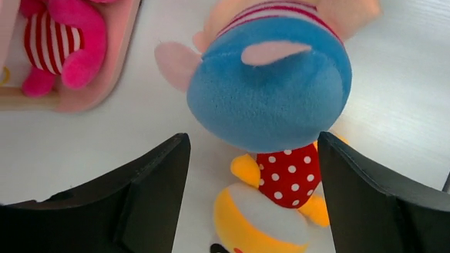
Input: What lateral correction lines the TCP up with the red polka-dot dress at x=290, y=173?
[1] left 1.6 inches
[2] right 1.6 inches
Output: 2
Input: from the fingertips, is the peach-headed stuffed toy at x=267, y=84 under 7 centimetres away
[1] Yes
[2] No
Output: 1
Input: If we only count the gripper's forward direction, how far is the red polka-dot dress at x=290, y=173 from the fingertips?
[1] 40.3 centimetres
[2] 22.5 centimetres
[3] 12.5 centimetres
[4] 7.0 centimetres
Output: 4
